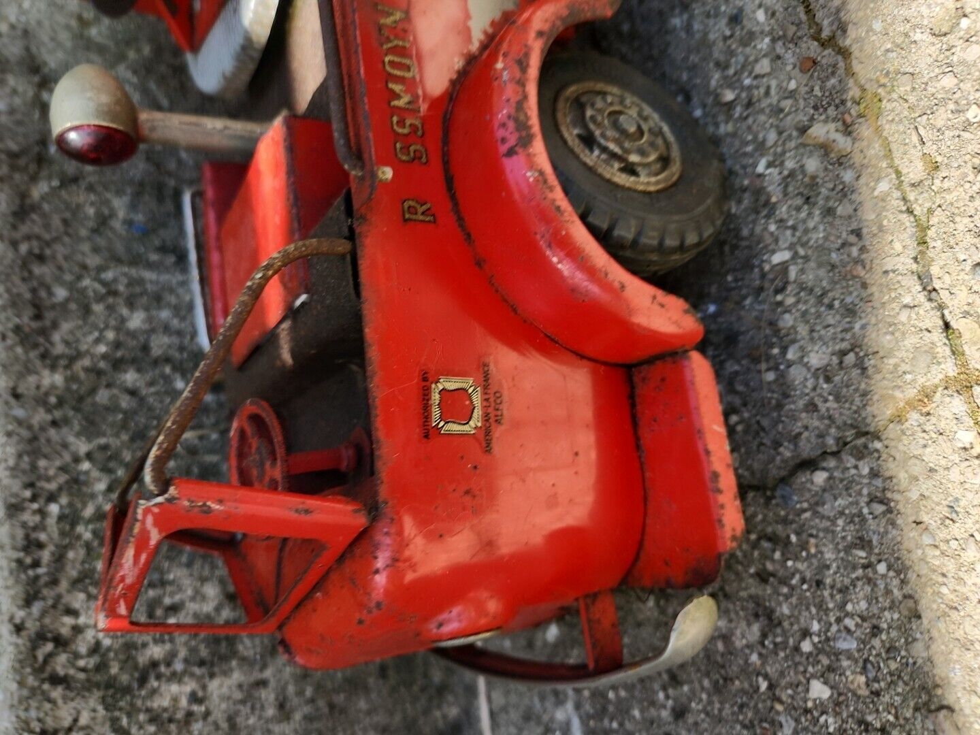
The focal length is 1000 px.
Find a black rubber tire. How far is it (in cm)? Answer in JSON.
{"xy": [625, 208], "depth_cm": 24.5}
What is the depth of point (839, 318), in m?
0.259
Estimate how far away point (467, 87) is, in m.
0.245
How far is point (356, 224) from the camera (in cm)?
23.3
